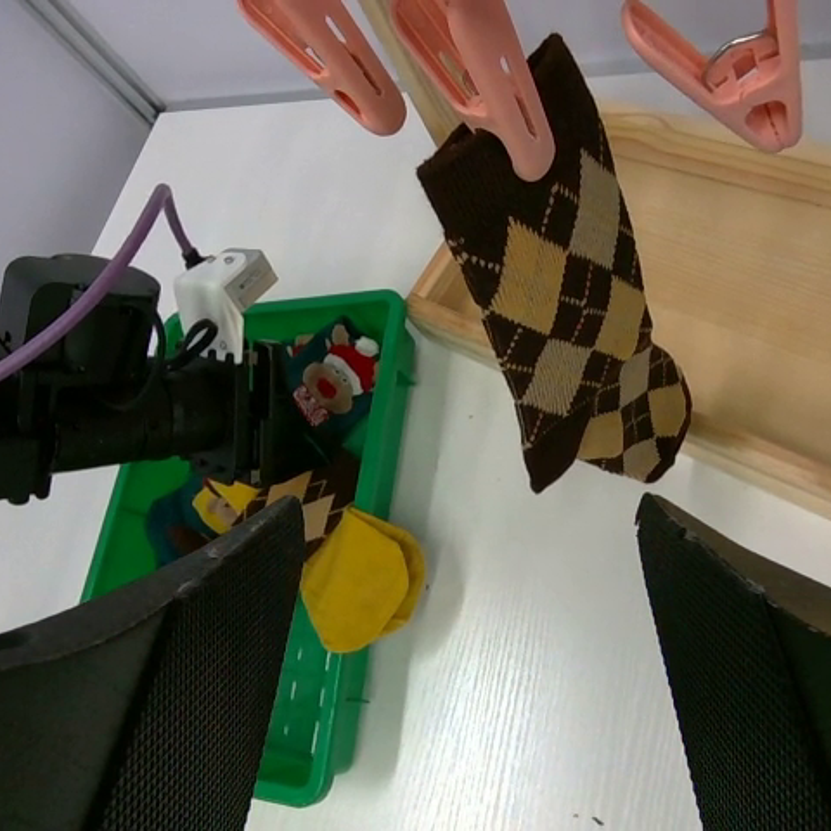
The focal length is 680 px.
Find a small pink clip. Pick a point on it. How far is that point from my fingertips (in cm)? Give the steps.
Where the fingertips would meet: at (467, 511), depth ≈ 14.9 cm
Small pink clip: at (466, 44), depth ≈ 15.4 cm
Ahead = object depth − fingertip depth = 15.4 − 14.9 = 0.5 cm
Right of the fingertips ≈ 0.0 cm
Down from the fingertips ≈ -10.6 cm
Total distance = √(ahead² + right² + down²) = √(0.5² + 0.0² + (-10.6)²) = 10.6 cm
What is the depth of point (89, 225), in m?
0.857
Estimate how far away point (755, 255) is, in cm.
51.0
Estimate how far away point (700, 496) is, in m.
0.464
